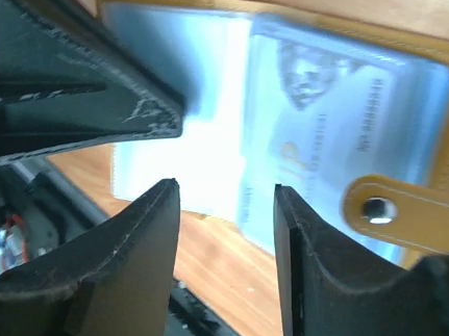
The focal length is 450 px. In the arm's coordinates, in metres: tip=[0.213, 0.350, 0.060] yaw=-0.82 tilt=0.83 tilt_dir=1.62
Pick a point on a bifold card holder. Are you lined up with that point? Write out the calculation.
Bifold card holder: at (337, 103)
Spot straight below the gripper: (278, 160)
Offset right in the image ≈ 0.023 m
Offset up in the image ≈ 0.028 m
Image right, in the arm's axes = (cos(yaw), sin(yaw)) = (cos(-0.82), sin(-0.82)) = (0.682, -0.731)
Image up, in the arm's axes = (-sin(yaw), cos(yaw)) = (0.731, 0.682)
Move = offset right × image right + offset up × image up = 0.023 × (0.682, -0.731) + 0.028 × (0.731, 0.682) = (0.036, 0.002) m
New position = tip + move = (0.213, 0.350) + (0.036, 0.002) = (0.249, 0.352) m
Length of the move = √(0.036² + 0.002²) = 0.036 m
Lined up (within 0.02 m)? 0.036 ≥ 0.02, so no
